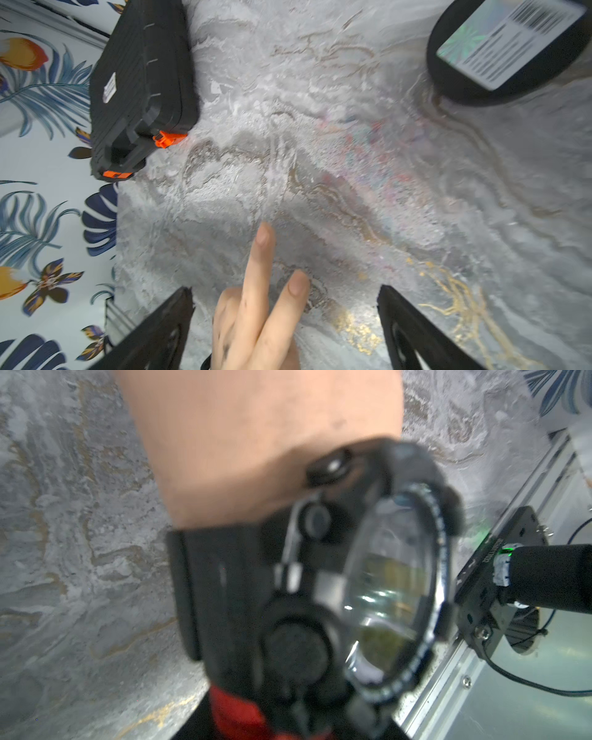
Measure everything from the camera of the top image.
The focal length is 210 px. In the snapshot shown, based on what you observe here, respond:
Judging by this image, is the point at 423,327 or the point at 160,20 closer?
the point at 423,327

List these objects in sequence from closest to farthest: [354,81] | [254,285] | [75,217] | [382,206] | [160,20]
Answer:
1. [254,285]
2. [382,206]
3. [354,81]
4. [160,20]
5. [75,217]

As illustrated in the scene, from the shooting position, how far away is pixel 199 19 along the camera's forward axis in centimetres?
39.1

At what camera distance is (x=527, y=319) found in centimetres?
14.5

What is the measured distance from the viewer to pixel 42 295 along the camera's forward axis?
53.3 centimetres

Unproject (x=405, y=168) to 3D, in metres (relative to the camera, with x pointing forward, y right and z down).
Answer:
(0.191, 0.109, -0.011)

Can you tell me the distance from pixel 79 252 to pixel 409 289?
814mm

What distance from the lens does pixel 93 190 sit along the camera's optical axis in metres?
0.612

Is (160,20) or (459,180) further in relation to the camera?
(160,20)

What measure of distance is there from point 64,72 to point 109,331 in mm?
703

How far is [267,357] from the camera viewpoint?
0.132 metres

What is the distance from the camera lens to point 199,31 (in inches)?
15.33

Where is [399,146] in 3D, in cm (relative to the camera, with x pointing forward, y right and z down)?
(19.4, 10.6, -3.1)

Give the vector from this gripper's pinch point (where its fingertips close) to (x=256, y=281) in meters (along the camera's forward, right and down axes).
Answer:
(0.041, -0.020, 0.011)

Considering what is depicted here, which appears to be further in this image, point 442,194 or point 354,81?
point 354,81

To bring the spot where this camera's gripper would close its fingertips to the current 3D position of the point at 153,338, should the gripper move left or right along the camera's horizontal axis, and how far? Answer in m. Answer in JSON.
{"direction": "left", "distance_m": 0.045}

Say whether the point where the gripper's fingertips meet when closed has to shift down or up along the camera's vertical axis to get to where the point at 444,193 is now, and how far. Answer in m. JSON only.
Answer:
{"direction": "up", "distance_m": 0.041}

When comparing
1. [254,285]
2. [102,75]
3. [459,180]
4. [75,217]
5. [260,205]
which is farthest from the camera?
[75,217]

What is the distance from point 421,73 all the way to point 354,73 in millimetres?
62

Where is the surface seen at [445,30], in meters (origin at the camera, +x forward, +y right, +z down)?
(0.160, 0.124, -0.109)

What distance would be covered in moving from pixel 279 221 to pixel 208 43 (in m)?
0.324

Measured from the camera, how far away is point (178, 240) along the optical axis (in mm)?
402

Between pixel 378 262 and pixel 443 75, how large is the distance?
0.159 meters

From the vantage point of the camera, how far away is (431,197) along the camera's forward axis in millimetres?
179

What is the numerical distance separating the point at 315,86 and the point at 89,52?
0.765 m

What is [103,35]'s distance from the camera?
2.011 feet

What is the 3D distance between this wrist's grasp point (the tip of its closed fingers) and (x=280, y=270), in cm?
17.8
